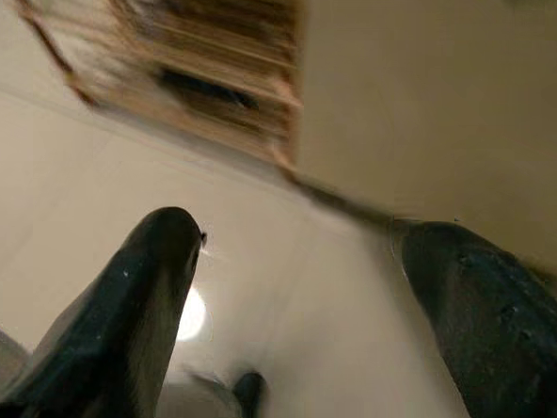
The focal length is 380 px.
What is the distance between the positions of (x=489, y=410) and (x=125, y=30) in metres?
0.92

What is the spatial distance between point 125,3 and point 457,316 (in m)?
0.96

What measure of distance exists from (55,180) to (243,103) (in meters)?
0.47

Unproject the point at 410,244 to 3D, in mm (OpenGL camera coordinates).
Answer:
(34, -9, -98)

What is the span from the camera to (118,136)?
918mm

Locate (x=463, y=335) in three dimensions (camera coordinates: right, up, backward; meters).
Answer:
(0.036, -0.025, -0.074)

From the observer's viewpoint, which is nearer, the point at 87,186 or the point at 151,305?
the point at 151,305

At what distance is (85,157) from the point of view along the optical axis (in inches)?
35.22

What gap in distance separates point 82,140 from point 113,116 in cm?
9.8

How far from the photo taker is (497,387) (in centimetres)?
6.6

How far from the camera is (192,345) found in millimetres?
724

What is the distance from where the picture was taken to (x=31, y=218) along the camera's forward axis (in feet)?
2.74

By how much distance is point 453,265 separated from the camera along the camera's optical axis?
0.08 meters

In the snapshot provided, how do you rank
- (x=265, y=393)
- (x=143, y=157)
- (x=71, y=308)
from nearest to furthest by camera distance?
(x=71, y=308), (x=265, y=393), (x=143, y=157)

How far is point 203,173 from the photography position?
0.87 metres

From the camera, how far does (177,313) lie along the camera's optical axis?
0.282 ft

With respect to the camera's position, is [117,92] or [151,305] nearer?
[151,305]

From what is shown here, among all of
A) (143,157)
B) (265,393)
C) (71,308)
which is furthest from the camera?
(143,157)

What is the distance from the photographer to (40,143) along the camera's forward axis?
920 mm

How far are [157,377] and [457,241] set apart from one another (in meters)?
0.07

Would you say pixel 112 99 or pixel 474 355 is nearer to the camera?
pixel 474 355

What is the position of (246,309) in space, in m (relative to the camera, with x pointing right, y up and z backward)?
(-0.062, -0.197, -0.750)

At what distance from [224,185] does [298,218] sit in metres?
0.18
